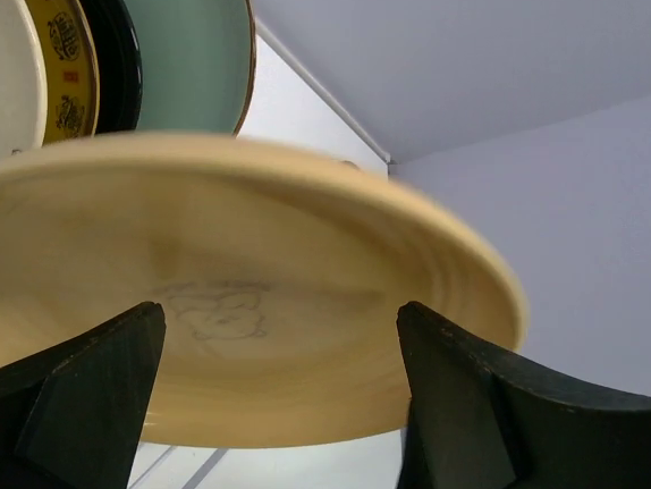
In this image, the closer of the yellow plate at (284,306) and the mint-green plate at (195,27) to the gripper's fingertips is the yellow plate.
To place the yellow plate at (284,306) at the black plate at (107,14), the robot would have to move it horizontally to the left in the image.
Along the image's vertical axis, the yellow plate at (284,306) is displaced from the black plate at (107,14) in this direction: down.
